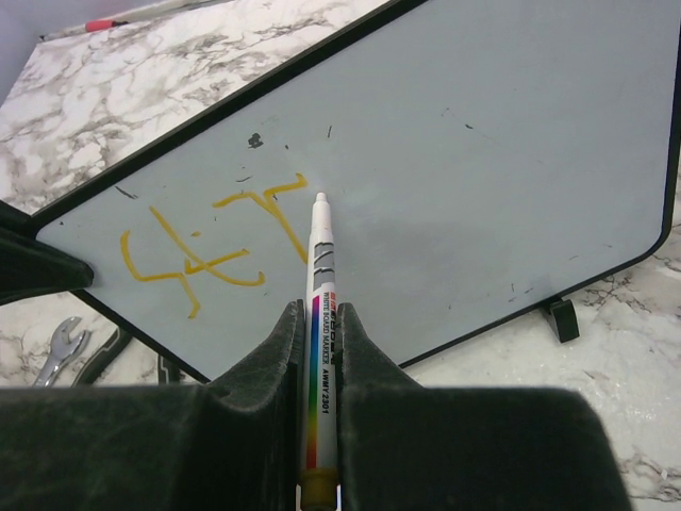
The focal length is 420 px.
Could you estimate how far the white marker at (x=320, y=272) is from the camera?

I'd estimate 0.147 meters.

Okay, the spot at pixel (x=26, y=153) versus the spot at pixel (x=394, y=69): which one's closer to the camera?

The spot at pixel (x=394, y=69) is in front.

What is the direct line distance between the spot at pixel (x=383, y=335) and the white marker at (x=320, y=272)?

Estimated: 0.126 meters.

Tell me the distance from the camera to the spot at pixel (x=88, y=229).

0.180 meters.

Which one is more in the foreground, the spot at pixel (x=318, y=366) or the spot at pixel (x=118, y=32)?

Pretty sure it's the spot at pixel (x=318, y=366).

Has the spot at pixel (x=142, y=366) got more than 0.23 meters of space between it and the camera?

Yes.

